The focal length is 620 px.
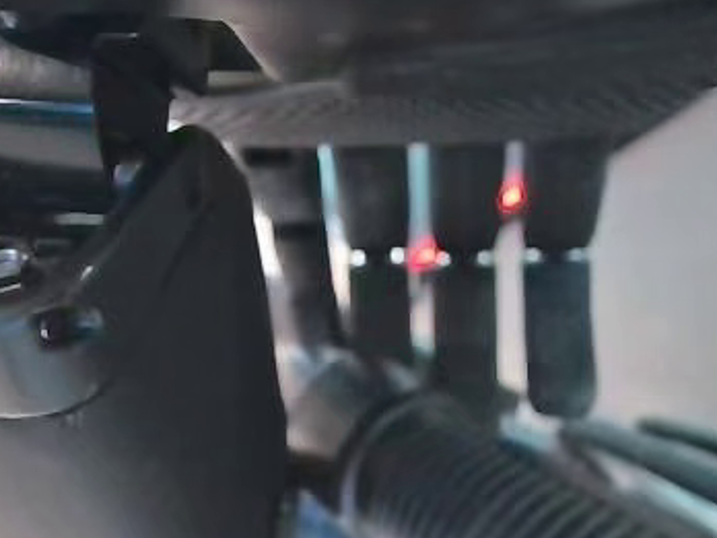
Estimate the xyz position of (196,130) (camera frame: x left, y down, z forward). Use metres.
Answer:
(0.019, -0.016, 0.077)

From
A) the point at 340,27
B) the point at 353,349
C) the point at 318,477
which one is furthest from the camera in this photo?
the point at 353,349

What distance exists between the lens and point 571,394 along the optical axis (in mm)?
127

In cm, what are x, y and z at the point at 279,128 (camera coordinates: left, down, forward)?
(1.0, -1.8, 8.7)

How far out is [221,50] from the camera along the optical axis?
0.244 ft

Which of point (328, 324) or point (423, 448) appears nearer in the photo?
point (423, 448)

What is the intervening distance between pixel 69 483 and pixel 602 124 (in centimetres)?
7.9

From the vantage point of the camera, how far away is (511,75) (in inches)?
2.77

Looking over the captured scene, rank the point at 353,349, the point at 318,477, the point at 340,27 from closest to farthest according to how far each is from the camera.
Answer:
the point at 340,27, the point at 318,477, the point at 353,349

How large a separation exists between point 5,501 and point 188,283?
0.035 metres

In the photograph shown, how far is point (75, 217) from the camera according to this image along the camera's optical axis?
6.9 centimetres

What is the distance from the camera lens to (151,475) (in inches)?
2.95

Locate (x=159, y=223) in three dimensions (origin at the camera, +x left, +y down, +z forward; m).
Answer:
(0.022, -0.005, 0.071)

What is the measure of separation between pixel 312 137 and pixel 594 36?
3.8 cm

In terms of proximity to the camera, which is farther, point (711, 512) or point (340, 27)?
point (711, 512)

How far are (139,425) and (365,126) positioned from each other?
4.6 centimetres

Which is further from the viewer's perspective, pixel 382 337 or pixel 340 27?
pixel 382 337

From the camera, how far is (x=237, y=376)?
0.083 meters

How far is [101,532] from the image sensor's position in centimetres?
7.6

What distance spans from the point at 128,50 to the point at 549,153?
0.072 meters

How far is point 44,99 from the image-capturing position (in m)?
0.065

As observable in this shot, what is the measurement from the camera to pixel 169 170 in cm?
7.2

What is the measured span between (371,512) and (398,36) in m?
0.057
